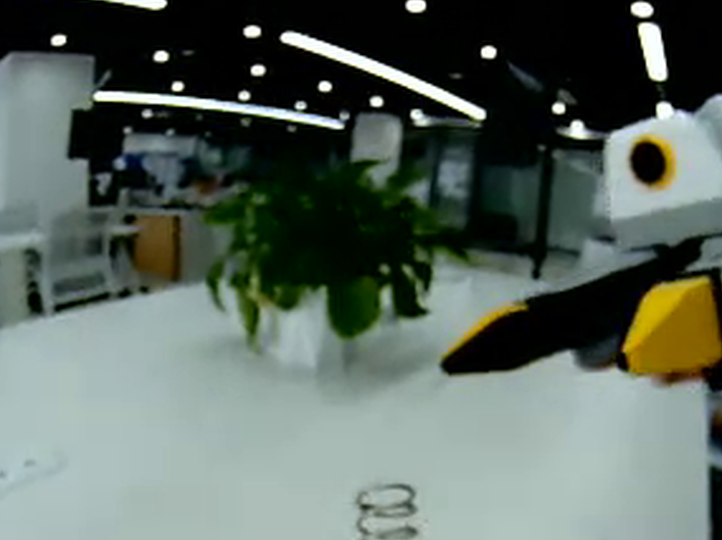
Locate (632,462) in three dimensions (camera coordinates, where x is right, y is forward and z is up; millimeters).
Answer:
(314, 532, -208)

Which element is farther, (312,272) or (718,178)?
(312,272)

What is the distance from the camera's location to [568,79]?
17.347 feet

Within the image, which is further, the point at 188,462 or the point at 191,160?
the point at 191,160

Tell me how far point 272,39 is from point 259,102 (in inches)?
39.36

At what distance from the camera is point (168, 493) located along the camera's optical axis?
1.399ft

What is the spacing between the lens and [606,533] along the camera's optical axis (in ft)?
1.294

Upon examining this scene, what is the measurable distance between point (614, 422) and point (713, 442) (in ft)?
1.869

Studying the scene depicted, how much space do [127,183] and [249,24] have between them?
2182 millimetres

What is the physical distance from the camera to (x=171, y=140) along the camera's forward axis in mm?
6042

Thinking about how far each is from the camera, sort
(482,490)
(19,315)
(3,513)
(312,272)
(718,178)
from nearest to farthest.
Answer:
(718,178), (3,513), (482,490), (312,272), (19,315)

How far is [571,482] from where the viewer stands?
482mm

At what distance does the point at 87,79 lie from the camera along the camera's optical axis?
501.1 centimetres

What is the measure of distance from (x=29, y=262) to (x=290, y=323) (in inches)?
98.19

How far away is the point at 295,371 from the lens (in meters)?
0.758

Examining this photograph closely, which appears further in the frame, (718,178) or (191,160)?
(191,160)

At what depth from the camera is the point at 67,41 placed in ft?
15.611

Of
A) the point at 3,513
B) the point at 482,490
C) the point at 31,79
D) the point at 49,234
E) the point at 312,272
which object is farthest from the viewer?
the point at 31,79

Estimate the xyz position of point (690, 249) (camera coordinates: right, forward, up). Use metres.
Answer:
(0.159, 0.229, 0.018)

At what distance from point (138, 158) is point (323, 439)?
6.138 m

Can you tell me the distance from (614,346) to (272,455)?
373mm

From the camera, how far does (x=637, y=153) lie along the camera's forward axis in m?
0.241

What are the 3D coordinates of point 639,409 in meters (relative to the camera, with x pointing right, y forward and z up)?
(0.413, 0.700, -0.189)
